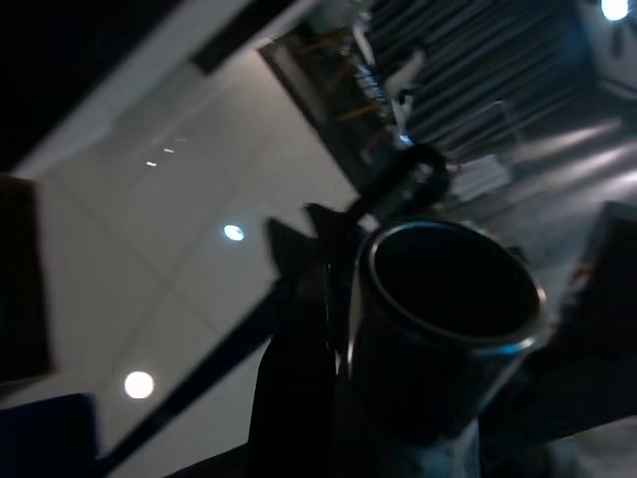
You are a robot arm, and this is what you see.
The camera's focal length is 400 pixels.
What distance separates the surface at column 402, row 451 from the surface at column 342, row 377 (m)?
0.018 m
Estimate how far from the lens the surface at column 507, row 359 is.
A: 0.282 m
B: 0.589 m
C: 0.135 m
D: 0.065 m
D
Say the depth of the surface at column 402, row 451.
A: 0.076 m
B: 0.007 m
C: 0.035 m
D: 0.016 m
A
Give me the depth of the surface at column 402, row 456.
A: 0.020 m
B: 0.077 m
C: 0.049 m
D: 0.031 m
B
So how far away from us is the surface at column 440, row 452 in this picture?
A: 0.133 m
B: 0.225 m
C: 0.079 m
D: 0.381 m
C
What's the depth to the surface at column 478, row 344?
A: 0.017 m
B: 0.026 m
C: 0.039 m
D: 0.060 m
D
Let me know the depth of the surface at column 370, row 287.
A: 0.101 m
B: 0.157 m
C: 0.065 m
C
